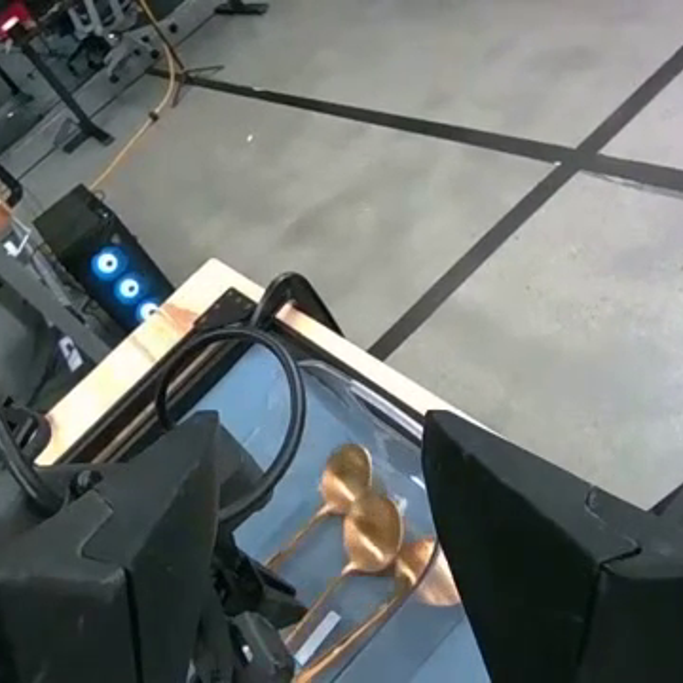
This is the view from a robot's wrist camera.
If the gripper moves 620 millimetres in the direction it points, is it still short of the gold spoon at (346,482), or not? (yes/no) no
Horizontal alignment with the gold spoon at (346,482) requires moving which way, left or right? right
